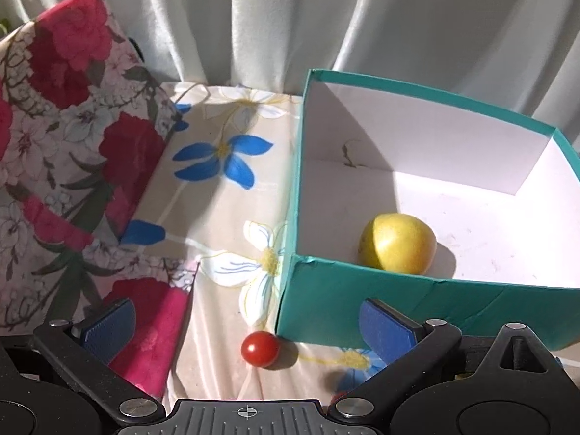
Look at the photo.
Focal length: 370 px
- For my lab report, what is the width of the small tomato?
[A] 5.6 cm [B] 1.3 cm [C] 11.7 cm [D] 2.7 cm
- [D]
- When you look at this photo, can you tell me which of the two, the teal box or the flowered cloth, is positioned farther away from the camera that took it?
[A] the teal box [B] the flowered cloth
- [B]
- How much distance separates the camera from the yellow fruit?
[A] 25.6 cm [B] 39.2 cm
- [A]
- What is the Euclidean distance between the teal box at [441, 298] and the yellow fruit at [397, 242]?
[A] 7.9 cm [B] 4.4 cm
- [A]
